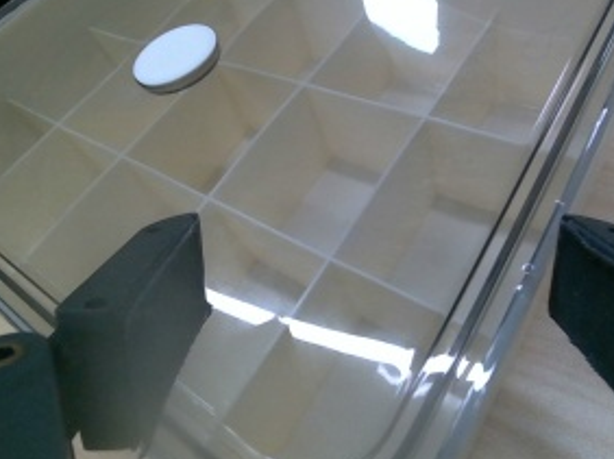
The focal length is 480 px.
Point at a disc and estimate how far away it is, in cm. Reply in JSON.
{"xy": [175, 55], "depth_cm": 17.8}
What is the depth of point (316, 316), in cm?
15.4
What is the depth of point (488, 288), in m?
0.095
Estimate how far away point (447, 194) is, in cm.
19.8
